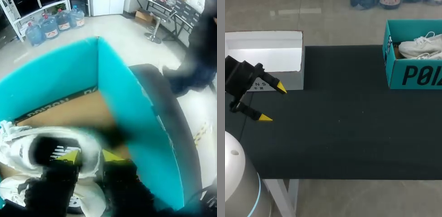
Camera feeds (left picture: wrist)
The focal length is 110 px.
The camera is separated from the teal walls located at 135,115 by 5.5 in.
Point 89,77 and point 149,59 differ in depth, and the closer of them is point 89,77.
The camera is separated from point 97,104 by 9.6 in.
Ranking point 57,122 and point 13,106 by depth, the farther comes out as point 57,122.
Point 100,43 sits 5.1 in from the camera.
